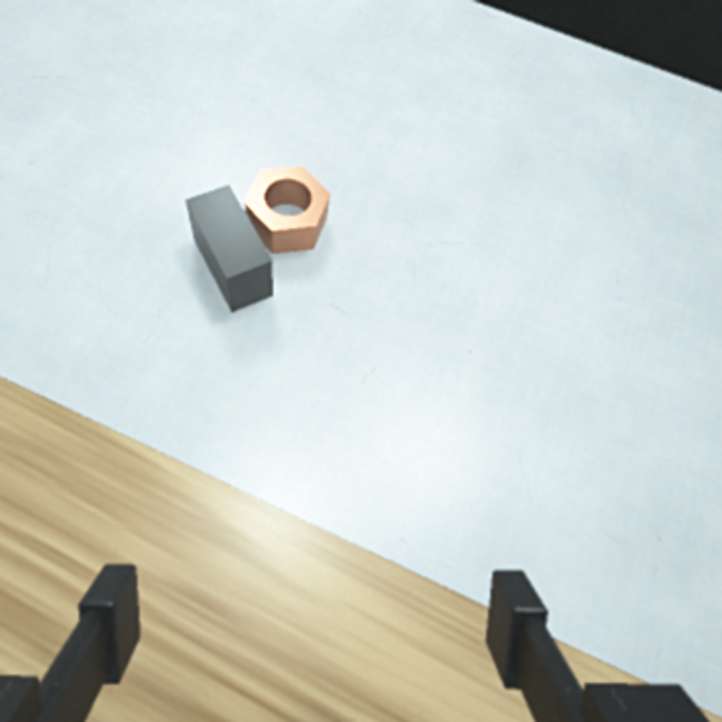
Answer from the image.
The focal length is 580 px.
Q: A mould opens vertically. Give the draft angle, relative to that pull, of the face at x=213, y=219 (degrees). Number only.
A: 90
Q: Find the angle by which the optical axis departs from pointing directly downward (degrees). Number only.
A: 26
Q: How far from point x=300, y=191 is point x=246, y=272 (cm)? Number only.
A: 6.9
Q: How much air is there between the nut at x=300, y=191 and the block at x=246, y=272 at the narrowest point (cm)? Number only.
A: 0.6
